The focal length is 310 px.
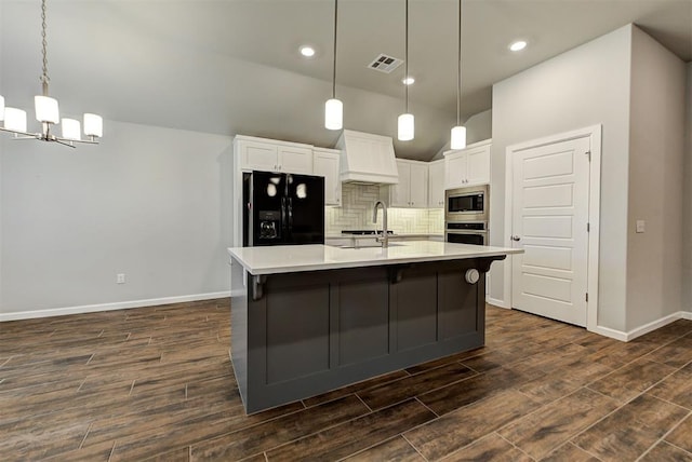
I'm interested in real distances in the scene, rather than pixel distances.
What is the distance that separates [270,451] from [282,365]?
47 cm

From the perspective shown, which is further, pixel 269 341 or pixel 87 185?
pixel 87 185

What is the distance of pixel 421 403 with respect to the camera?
1.89 m

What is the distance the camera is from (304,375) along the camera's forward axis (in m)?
1.96

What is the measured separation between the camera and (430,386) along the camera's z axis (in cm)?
208

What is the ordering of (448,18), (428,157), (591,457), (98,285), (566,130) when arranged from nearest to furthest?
(591,457), (448,18), (566,130), (98,285), (428,157)

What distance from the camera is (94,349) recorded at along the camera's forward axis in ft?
8.89

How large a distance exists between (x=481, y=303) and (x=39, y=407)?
315cm

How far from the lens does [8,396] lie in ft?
6.42

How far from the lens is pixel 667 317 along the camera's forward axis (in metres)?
3.38

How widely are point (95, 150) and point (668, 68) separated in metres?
6.57

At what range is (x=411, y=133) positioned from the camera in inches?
97.3

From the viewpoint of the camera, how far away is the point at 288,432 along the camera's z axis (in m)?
1.64

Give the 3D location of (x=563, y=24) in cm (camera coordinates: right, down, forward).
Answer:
(199, -189, 285)

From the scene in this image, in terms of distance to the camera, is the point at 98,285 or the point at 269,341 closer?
the point at 269,341

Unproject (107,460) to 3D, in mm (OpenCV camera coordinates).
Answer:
(-1098, 1059, 1438)

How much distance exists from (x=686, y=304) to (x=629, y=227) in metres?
1.67

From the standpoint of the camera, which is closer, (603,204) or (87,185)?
(603,204)

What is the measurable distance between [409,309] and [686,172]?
3795 millimetres

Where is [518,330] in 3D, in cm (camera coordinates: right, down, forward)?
(174, 101, 314)

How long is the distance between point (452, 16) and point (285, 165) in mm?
2702

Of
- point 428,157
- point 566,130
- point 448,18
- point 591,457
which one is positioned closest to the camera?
point 591,457

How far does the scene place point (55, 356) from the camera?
255 centimetres
